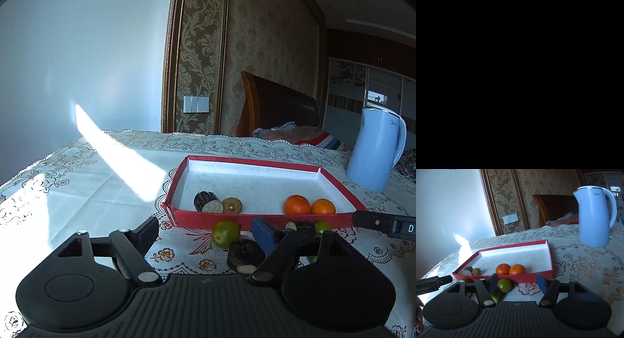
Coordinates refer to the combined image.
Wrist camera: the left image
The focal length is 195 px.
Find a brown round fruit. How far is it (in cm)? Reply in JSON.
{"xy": [232, 205], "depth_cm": 25.7}
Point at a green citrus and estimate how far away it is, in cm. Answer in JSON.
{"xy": [225, 233], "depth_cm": 20.5}
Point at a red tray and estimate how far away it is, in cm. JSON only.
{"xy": [198, 220], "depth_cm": 22.8}
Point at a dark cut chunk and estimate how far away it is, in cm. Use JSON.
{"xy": [205, 201], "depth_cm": 24.3}
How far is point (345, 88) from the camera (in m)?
2.63
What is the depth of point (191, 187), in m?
0.34
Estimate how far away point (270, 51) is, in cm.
137.2
